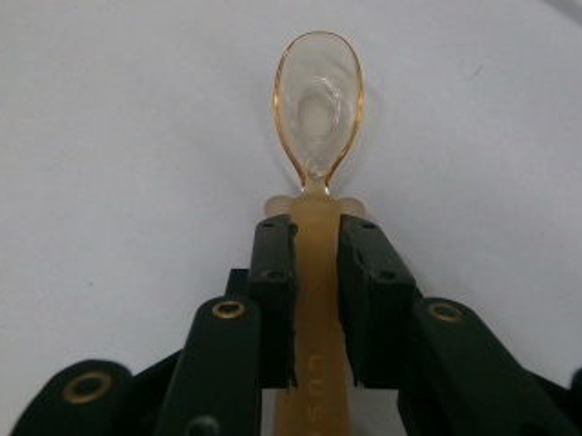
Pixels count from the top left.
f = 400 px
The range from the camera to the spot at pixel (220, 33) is 13.6 centimeters.
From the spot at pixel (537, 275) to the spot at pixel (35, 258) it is 13.9 centimeters.
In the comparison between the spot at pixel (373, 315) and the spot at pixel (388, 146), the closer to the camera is the spot at pixel (373, 315).
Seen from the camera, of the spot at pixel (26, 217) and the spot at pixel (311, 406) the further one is the spot at pixel (26, 217).
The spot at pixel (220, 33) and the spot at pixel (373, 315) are 11.2 centimeters apart.
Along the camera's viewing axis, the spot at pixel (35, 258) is 10.5 centimeters out.
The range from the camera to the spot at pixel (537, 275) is 11.2 centimeters.
